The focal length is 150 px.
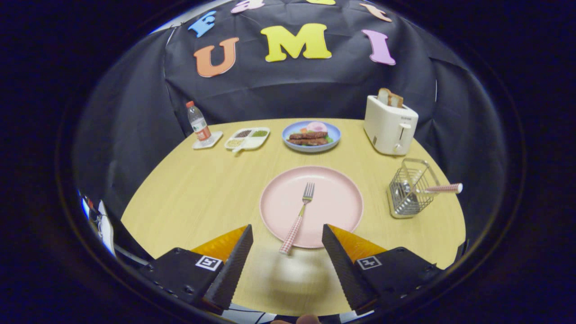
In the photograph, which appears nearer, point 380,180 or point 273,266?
point 273,266

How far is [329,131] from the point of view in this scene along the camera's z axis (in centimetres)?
51.4

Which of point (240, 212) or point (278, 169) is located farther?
point (278, 169)

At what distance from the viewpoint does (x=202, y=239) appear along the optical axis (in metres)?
0.21

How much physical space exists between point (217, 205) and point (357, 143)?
475mm

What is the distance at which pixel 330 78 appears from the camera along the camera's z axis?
60.1 cm

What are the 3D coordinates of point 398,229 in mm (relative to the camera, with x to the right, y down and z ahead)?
(215, 151, 202)

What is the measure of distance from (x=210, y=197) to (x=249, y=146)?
0.23 metres

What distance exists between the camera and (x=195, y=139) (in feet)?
1.97

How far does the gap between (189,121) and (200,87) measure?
0.45 meters

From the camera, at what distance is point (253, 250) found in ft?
0.67

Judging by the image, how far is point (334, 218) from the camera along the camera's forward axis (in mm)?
249

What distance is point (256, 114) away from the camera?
2.547 ft

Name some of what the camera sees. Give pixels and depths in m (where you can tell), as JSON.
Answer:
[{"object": "spoon", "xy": [438, 188]}, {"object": "wire cutlery holder", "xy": [408, 189]}, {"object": "toaster", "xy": [389, 126], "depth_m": 0.326}, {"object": "pink plate", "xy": [337, 202], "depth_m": 0.276}, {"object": "fork", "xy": [299, 215], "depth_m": 0.247}]

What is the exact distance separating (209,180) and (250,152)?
16.9cm

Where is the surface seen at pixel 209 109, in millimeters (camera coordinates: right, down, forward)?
(-523, -404, 751)

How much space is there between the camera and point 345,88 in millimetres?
631

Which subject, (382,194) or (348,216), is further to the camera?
(382,194)
